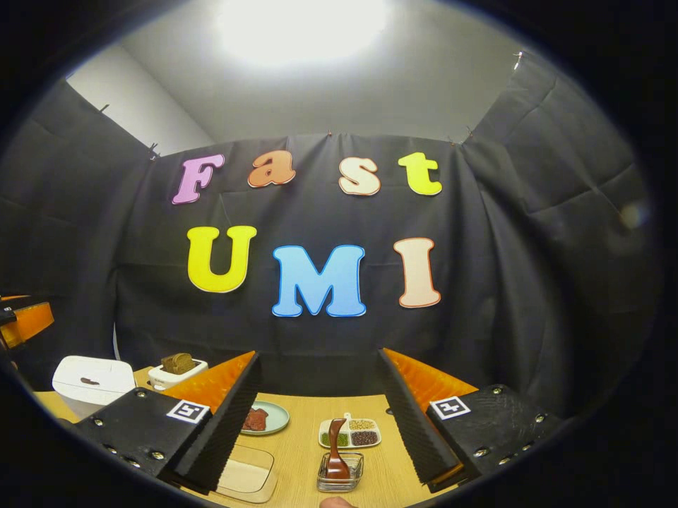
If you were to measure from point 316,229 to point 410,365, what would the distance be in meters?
0.85

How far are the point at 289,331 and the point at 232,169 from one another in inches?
38.15

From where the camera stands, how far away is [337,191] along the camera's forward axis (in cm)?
99.6

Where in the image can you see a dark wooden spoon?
(336,449)

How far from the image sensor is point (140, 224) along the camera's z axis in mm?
911

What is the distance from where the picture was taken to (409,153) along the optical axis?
1088 millimetres

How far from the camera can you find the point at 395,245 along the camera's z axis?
0.91 meters

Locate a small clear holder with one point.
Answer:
(337, 485)

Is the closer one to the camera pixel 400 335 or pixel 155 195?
pixel 400 335

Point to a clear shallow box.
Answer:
[246,473]

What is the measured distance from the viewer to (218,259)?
2.914ft

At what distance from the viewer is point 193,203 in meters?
0.97

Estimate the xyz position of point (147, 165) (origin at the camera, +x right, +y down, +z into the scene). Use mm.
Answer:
(-1346, -750, 1062)

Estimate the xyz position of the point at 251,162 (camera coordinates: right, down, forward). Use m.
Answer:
(-0.458, -0.563, 1.058)

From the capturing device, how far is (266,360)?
78.0cm

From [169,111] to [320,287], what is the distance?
9.790 feet

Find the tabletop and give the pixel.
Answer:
(299, 437)

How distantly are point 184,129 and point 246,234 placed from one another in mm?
2652

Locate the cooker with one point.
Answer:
[91,380]

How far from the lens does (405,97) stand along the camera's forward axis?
5.947ft

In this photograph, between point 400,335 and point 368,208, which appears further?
point 368,208

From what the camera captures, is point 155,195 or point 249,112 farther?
point 249,112
